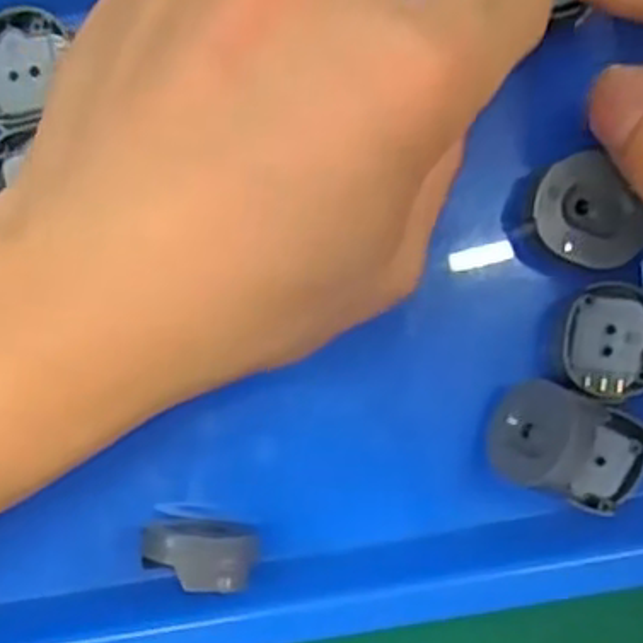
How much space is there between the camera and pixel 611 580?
24.4cm

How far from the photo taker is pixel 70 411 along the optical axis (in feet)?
0.597

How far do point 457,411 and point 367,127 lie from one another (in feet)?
0.335

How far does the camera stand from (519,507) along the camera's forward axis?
0.253 metres

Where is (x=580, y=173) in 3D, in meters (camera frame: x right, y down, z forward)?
(0.060, -0.033, 0.248)

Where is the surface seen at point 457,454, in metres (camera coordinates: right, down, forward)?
(0.035, 0.035, 0.256)

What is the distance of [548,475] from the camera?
231 mm

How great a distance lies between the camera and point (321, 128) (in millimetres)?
174

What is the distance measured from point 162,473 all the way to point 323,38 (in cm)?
12.4

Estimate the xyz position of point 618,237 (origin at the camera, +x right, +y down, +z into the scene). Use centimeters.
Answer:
(6.9, -1.8, 24.9)

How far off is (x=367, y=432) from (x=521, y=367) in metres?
0.041

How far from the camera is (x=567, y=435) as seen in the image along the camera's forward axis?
23.0 centimetres

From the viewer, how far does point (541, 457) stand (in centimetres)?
23.4

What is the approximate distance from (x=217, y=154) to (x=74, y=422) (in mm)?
56

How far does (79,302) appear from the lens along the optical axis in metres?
0.177

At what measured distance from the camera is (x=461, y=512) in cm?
25.5
